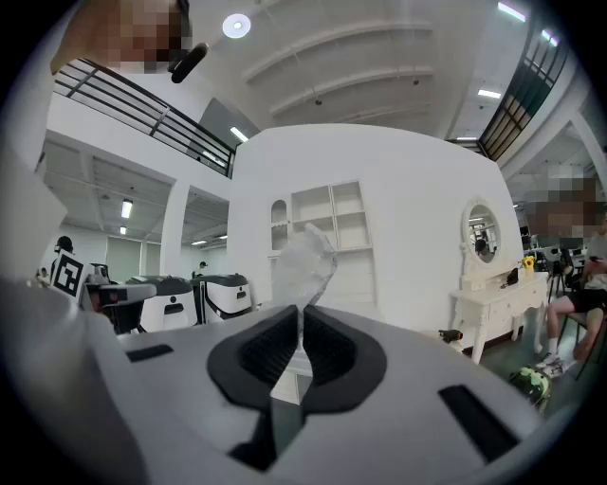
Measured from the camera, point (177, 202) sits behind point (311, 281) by 4.8 ft.
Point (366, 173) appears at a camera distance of 4.7 ft.
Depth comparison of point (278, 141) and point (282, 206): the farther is point (278, 141).
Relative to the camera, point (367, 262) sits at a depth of 4.3 ft.
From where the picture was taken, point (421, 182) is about 3.9 ft away.
